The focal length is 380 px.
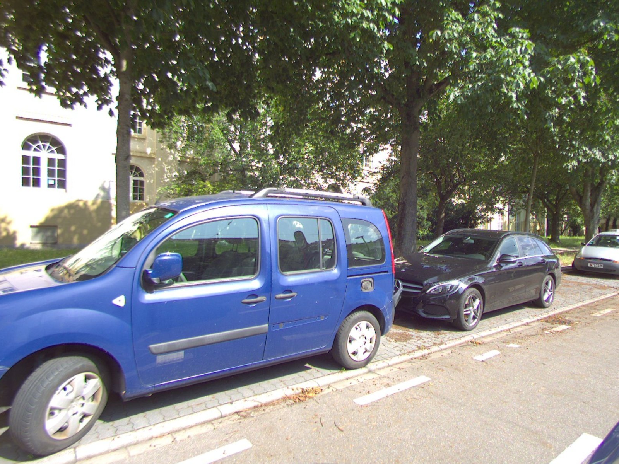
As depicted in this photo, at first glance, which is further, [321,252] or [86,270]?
[321,252]

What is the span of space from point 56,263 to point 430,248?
609cm

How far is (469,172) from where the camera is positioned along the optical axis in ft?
63.3

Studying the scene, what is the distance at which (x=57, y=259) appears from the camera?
3.87m

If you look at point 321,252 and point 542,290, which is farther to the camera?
point 542,290

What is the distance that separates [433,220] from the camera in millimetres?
32164

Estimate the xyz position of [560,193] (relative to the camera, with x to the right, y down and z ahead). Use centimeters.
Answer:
(1893, -277, 2809)

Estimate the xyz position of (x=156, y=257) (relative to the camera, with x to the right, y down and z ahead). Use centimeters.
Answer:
(-113, 18, 289)

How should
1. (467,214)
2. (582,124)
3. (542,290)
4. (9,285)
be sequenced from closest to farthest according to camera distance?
(9,285), (542,290), (582,124), (467,214)

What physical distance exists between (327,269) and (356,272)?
0.36m

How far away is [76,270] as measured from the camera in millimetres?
3154

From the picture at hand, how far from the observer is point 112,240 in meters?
4.13

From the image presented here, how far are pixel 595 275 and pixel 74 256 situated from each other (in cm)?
1394

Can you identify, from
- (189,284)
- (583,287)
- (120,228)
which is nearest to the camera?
(120,228)

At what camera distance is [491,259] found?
619cm

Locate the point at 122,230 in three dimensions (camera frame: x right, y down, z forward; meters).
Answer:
(-1.95, -0.02, 4.12)

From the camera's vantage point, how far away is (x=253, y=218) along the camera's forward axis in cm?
357

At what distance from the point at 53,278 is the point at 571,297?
9.49 meters

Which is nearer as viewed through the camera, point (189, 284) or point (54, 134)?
point (189, 284)

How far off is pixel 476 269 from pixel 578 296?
443 centimetres

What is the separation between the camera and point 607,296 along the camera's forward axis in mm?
8637

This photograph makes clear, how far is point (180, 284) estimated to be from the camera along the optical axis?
4.50m

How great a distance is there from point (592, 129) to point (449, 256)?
7686mm
